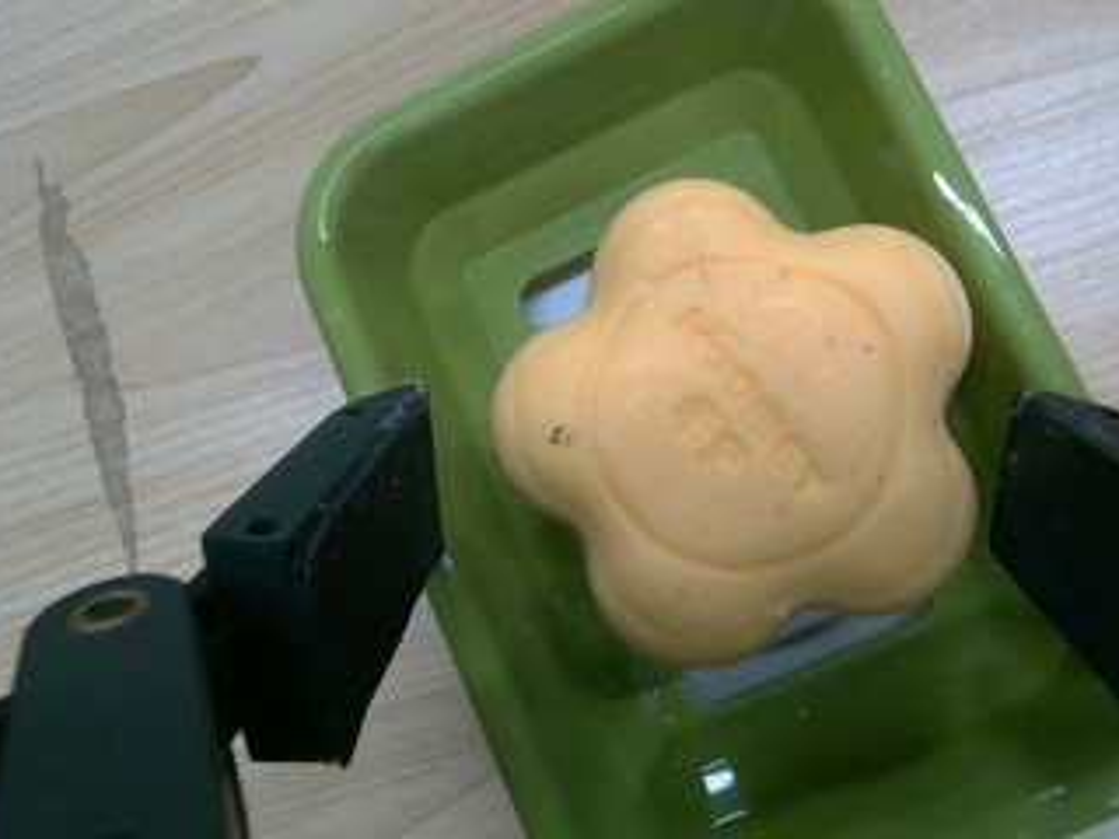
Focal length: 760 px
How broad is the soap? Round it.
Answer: 5 cm
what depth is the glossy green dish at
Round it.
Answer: 12 cm
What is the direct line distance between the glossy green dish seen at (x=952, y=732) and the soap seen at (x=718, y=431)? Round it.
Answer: 6 cm
